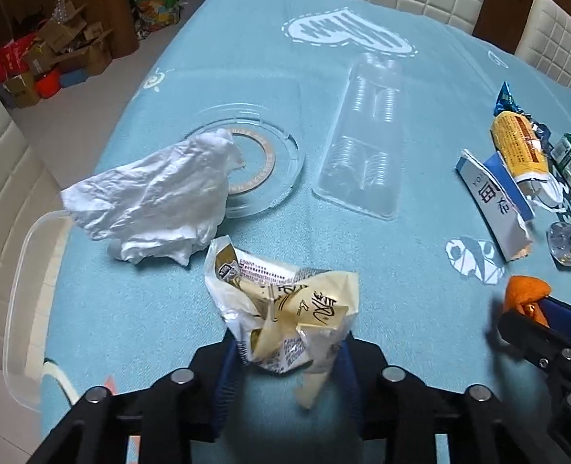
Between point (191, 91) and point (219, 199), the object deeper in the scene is point (191, 91).
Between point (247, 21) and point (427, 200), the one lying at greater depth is point (247, 21).
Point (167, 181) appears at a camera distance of 110 millimetres.
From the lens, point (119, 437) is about 56 millimetres away.
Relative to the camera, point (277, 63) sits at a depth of 242 millimetres.
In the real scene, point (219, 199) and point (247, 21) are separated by 294 millimetres, point to point.
